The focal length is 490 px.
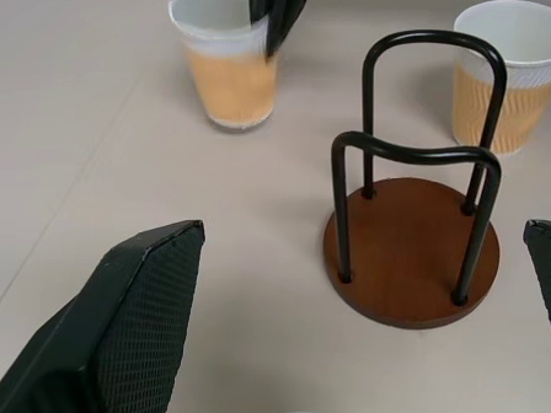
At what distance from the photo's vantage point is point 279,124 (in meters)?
0.376

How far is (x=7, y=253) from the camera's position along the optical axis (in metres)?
0.339

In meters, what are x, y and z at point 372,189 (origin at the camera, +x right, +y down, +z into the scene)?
(0.062, -0.011, 0.309)

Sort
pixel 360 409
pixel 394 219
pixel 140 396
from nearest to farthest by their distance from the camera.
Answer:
pixel 140 396 < pixel 360 409 < pixel 394 219

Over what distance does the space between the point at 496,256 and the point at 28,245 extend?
303mm

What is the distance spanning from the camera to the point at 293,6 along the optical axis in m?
0.304

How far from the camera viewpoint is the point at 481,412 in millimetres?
232

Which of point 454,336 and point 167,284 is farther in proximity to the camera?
point 454,336

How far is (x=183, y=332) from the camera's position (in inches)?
3.66

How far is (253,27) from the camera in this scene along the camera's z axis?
312 millimetres

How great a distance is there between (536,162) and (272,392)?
9.12 inches

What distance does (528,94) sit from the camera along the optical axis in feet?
0.920

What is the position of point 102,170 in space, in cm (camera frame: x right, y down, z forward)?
(-13.0, -2.8, 37.7)

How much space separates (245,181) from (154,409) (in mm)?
274

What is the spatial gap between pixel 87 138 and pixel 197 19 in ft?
0.444

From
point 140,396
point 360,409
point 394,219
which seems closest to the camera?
point 140,396

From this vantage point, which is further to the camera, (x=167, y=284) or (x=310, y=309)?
(x=310, y=309)

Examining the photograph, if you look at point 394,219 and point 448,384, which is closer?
point 448,384

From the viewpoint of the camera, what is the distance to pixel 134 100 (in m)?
0.424

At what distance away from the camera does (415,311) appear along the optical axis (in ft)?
0.849

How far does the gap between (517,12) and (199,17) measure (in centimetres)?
21.5

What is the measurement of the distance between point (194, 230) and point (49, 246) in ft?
0.898

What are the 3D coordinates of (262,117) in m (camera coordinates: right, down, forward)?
(-0.009, -0.069, 0.377)
